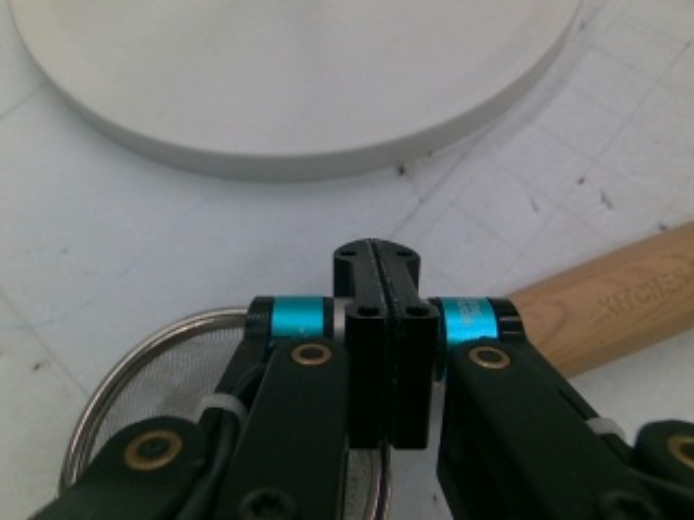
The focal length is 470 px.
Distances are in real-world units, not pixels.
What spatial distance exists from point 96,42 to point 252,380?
0.133m

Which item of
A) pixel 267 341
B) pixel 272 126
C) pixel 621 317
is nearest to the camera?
pixel 267 341

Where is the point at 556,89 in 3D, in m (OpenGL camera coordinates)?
(0.067, 0.055, -0.153)

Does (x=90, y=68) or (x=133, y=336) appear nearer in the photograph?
(x=133, y=336)

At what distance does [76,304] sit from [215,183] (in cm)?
5.1

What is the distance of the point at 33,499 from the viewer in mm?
107

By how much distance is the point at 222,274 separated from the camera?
0.129m

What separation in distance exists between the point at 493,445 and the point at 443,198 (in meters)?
0.090

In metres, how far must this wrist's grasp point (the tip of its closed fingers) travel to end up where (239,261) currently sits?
0.039

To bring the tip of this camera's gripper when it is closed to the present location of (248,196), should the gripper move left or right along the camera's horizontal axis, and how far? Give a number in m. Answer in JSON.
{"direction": "left", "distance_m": 0.034}

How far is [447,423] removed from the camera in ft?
0.241

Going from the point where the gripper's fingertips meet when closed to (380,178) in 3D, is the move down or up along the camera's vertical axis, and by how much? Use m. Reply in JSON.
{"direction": "up", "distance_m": 0.032}

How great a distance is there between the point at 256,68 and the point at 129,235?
63 mm

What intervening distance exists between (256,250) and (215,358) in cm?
3.8

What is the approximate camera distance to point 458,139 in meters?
0.145

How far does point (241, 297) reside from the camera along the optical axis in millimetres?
126

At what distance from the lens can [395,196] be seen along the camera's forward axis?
0.453 ft

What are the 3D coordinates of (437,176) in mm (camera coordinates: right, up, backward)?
(26, 25, -141)

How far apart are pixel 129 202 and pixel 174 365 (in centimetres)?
6.0

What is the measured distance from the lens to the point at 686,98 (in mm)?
152

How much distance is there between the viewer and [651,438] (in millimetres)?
58

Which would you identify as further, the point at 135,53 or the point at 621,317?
the point at 135,53

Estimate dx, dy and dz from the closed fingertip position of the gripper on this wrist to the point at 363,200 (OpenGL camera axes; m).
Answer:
(0.000, 0.025, -0.024)

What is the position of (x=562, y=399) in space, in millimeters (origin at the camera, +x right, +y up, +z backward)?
(28, -18, -62)

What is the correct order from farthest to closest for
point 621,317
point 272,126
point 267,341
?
point 272,126 > point 621,317 > point 267,341

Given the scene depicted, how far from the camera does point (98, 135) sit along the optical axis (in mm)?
146
